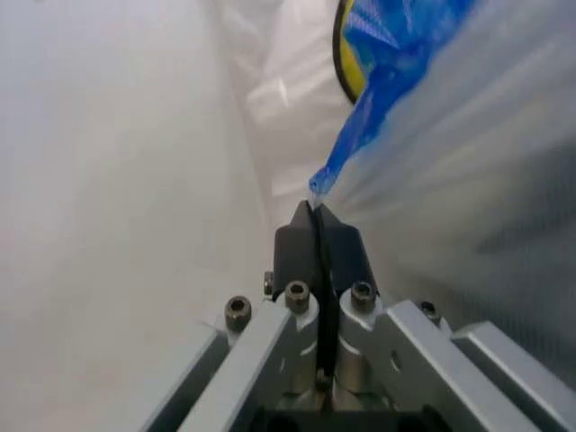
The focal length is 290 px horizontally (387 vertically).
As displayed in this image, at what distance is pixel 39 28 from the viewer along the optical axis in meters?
0.189

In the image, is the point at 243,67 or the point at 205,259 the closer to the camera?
the point at 243,67

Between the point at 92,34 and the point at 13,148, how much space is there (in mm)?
82

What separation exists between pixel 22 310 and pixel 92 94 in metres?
0.148

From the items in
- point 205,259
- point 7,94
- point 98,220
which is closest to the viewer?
point 7,94

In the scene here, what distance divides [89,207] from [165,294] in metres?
0.098

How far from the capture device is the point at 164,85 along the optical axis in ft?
0.773

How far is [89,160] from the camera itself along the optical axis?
0.227 meters

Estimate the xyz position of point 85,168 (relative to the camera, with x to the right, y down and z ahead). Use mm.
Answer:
(-161, -30, 227)

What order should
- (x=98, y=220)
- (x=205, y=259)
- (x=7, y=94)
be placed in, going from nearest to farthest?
(x=7, y=94), (x=98, y=220), (x=205, y=259)

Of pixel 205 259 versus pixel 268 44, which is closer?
pixel 268 44

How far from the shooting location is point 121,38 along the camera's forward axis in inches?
8.34

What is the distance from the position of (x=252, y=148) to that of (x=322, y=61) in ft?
0.300

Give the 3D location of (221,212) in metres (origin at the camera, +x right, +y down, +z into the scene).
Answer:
(-0.068, -0.005, 0.301)

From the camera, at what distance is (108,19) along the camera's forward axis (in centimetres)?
20.4

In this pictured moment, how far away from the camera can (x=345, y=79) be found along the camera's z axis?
0.741 feet

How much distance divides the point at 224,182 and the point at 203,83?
2.88 inches

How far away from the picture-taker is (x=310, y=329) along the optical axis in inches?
3.49

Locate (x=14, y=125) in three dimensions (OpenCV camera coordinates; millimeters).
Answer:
(-189, -48, 198)

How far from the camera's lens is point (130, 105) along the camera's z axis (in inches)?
9.01

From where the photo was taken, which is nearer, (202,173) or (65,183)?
(65,183)

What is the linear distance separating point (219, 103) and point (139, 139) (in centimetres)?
7.2

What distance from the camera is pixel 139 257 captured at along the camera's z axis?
0.895 ft
